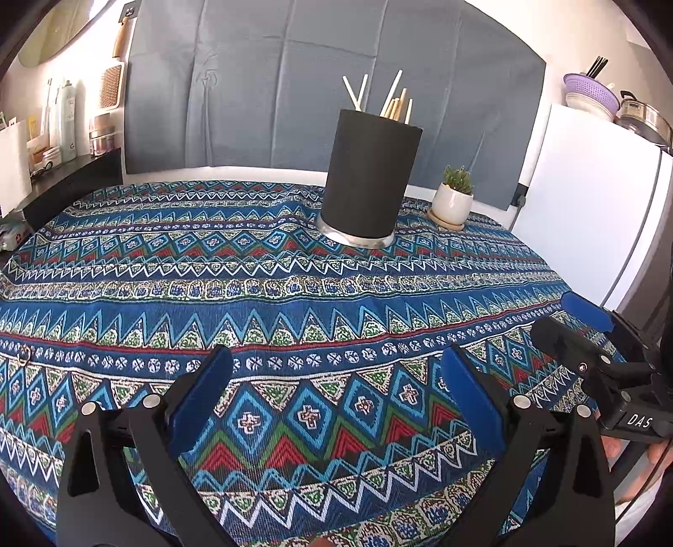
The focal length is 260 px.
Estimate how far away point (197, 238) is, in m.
0.279
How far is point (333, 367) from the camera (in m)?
0.179
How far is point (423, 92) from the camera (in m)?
0.496
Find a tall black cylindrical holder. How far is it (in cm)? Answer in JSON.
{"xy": [374, 149], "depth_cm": 26.8}
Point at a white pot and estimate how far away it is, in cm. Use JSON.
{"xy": [452, 205], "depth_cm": 45.0}
